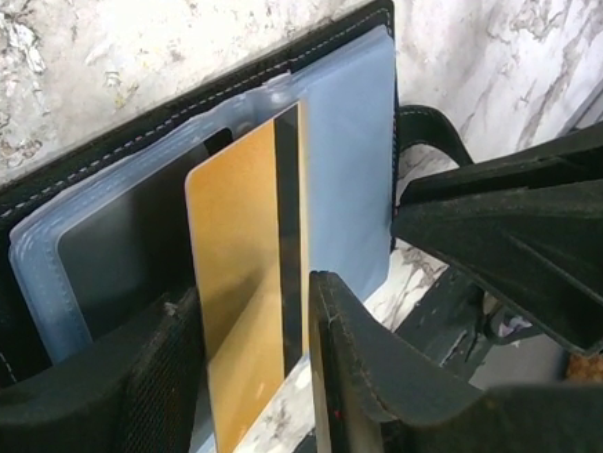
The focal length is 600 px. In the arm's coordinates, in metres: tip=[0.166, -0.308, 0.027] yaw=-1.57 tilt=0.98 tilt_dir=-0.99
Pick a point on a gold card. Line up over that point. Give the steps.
Gold card: pixel (244, 187)
Where the gripper would land: (246, 279)
Error right in the picture ~ -0.001 m
Error up in the picture ~ 0.025 m
Picture right, in the arm's axes = (cos(yaw), sin(yaw)) = (cos(-1.57), sin(-1.57)) = (0.001, -1.000)
Picture up, in the arm's axes = (-sin(yaw), cos(yaw)) = (1.000, 0.001)
Move = error right * picture right + error up * picture up = -0.001 * (0.001, -1.000) + 0.025 * (1.000, 0.001) = (0.025, 0.001) m
Goal = tip + move = (0.166, -0.308) + (0.025, 0.001) = (0.191, -0.307) m
Distance to move = sqrt(0.025**2 + 0.001**2) = 0.025 m
Lined up before the move (within 0.02 m)? 0.025 >= 0.02, so no
